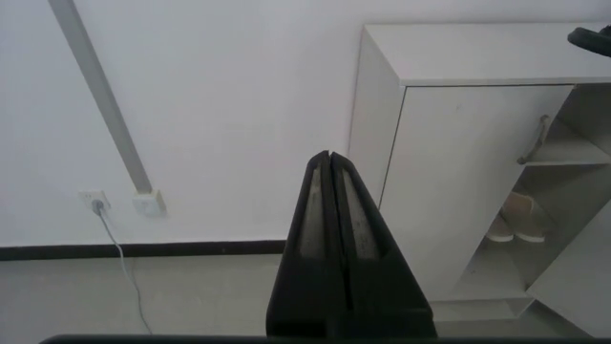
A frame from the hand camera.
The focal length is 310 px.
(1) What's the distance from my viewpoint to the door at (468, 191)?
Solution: Maybe 21.1 inches.
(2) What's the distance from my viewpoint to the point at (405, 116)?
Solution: Maybe 16.5 inches.
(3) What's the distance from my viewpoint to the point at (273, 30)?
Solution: Maybe 23.9 inches.
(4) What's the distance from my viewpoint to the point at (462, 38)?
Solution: Maybe 20.8 inches.
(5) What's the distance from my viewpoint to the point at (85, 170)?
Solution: Maybe 31.5 inches.
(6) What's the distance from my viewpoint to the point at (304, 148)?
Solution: Maybe 30.8 inches.
